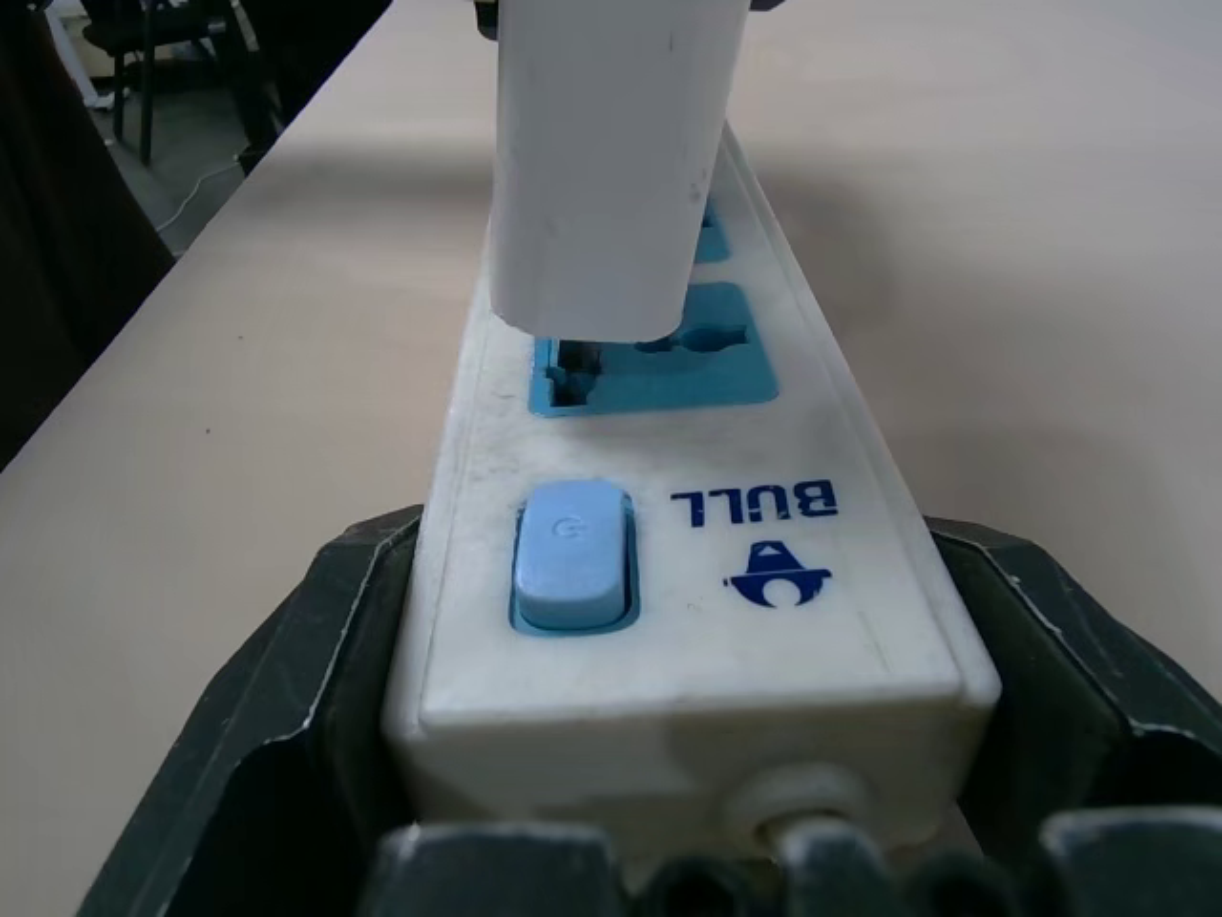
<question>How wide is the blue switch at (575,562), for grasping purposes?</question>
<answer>1.1 cm</answer>
